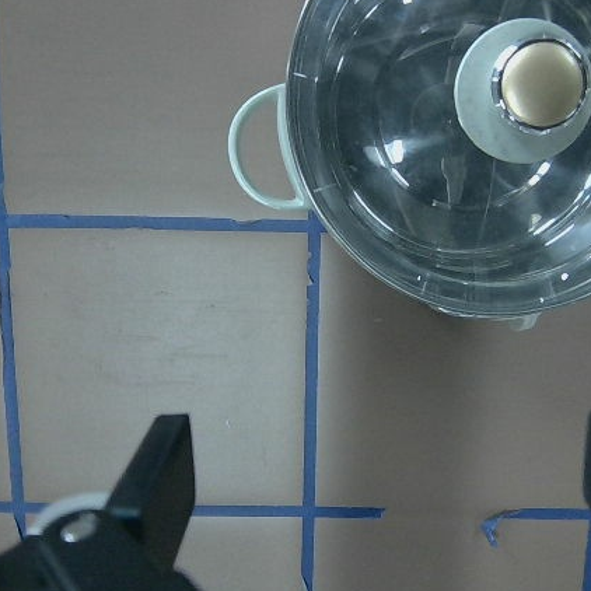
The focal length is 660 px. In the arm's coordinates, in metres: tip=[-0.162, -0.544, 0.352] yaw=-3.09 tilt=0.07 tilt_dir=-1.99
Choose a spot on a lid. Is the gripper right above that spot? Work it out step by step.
Lid: at (507, 111)
Where the gripper would land: (351, 258)
Offset right in the picture ≈ 0.069 m
Offset up in the picture ≈ 0.091 m
Picture right, in the arm's axes = (cos(yaw), sin(yaw)) = (cos(-3.09), sin(-3.09)) = (-0.999, -0.052)
Picture up, in the arm's axes = (-sin(yaw), cos(yaw)) = (0.052, -0.999)
Move = offset right × picture right + offset up × picture up = 0.069 × (-0.999, -0.052) + 0.091 × (0.052, -0.999) = (-0.064, -0.094) m
Goal = tip + move = (-0.162, -0.544) + (-0.064, -0.094) = (-0.226, -0.638) m
Distance to move = √((-0.064)² + (-0.094)²) = 0.114 m
Lined up (within 0.02 m)? 0.114 ≥ 0.02, so no
